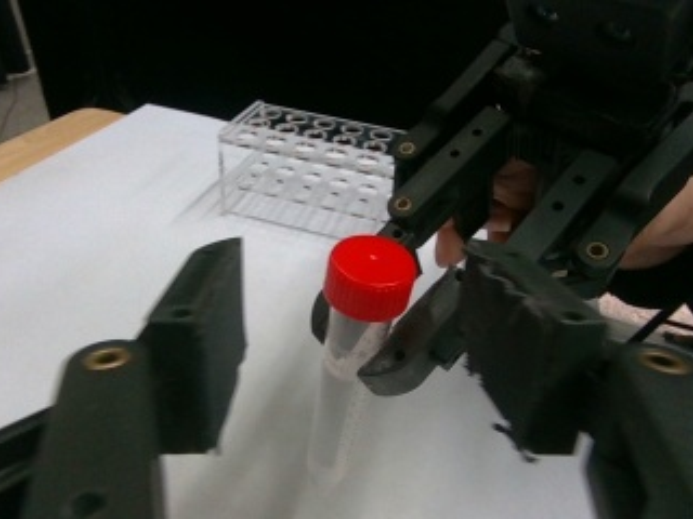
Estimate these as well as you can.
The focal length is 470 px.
> Figure out whether the point at (624, 33) or the red screw cap is nearer the camera.
the red screw cap
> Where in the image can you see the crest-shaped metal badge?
No crest-shaped metal badge in view, so I can't say.
> Estimate the distance from the camera to the point at (94, 366). In centimetres, please. No need to be exact.
The camera is 7 cm from the point at (94, 366).
> Estimate depth: the point at (564, 368). In centimetres, please. No need to be exact.
The depth is 7 cm.
